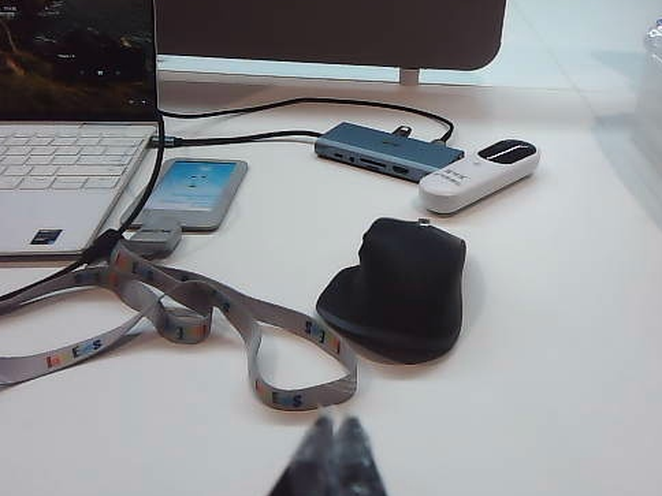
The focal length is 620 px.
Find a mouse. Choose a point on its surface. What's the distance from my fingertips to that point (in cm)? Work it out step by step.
Where the fingertips would meet: at (332, 424), depth ~ 9.6 cm
Mouse: at (397, 287), depth ~ 33.3 cm
Forward = object depth - fingertip depth = 33.3 - 9.6 = 23.7 cm
Right of the fingertips ~ 1.2 cm
Down from the fingertips ~ 1.9 cm
Distance = sqrt(forward**2 + right**2 + down**2) = sqrt(23.7**2 + 1.2**2 + 1.9**2) = 23.8 cm
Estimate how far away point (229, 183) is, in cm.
48.6
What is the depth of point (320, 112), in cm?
64.6
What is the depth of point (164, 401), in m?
0.299
